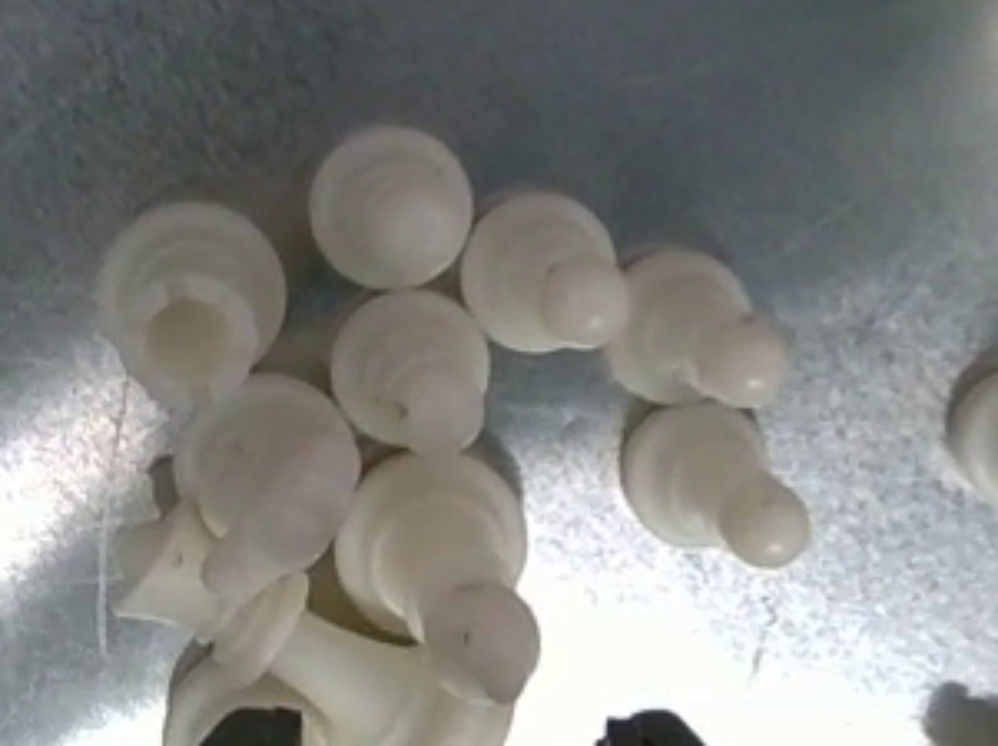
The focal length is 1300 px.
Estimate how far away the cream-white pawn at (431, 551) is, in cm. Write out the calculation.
True size ≈ 2.3 cm
Opposite edges: (419, 459), (449, 686)
Size in the image = √((449 − 419)² + (686 − 459)²) = 229 px
Depth = focal length × true size / size in the image = 1300 × 2.3 / 229 = 13.1 cm
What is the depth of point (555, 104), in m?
0.132
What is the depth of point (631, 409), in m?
0.139
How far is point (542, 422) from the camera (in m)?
0.138
